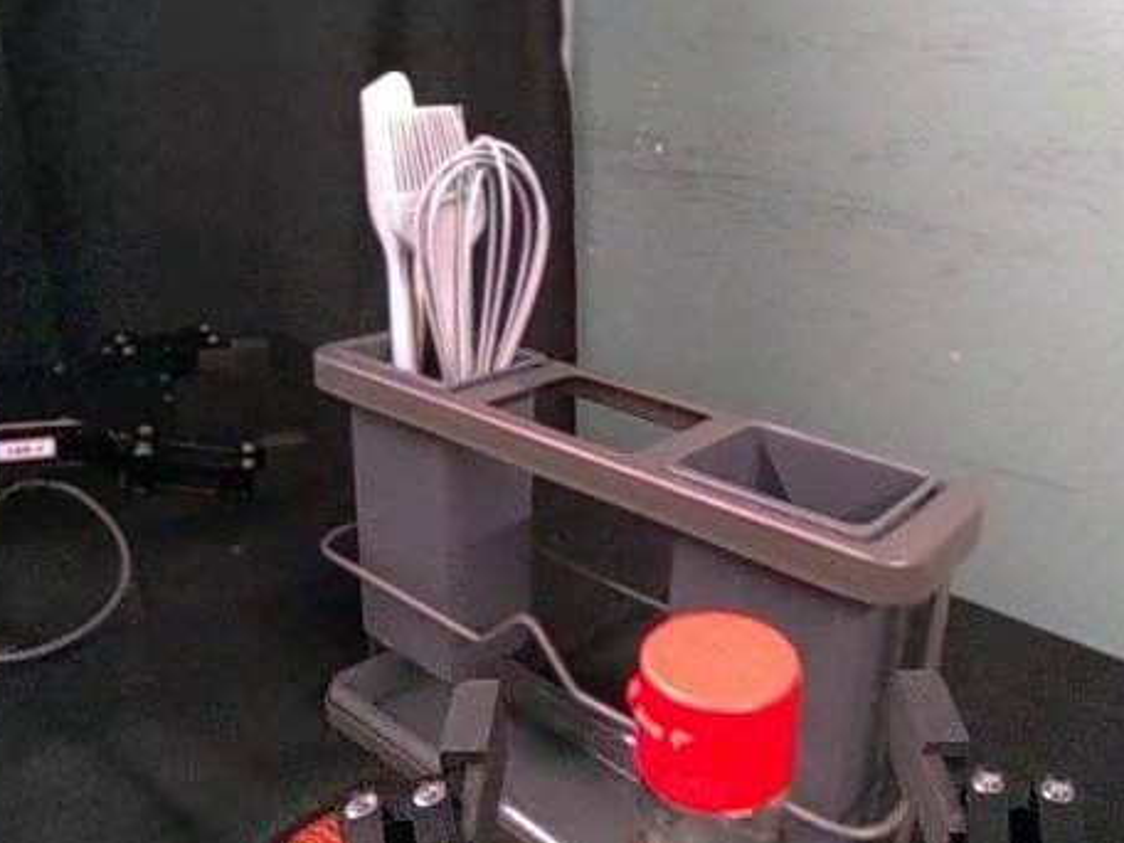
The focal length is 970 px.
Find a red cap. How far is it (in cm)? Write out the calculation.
Pixel: (718, 686)
Opposite edges: (714, 612), (714, 812)
Size in pixels = 812 - 612 = 200 px
Physical size ≈ 3.4 cm
Distance = focal length · physical size / size in pixels = 970 · 3.4 / 200 = 16.5 cm
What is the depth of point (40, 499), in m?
0.567
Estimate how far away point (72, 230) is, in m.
0.802
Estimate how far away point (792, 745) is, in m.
0.169
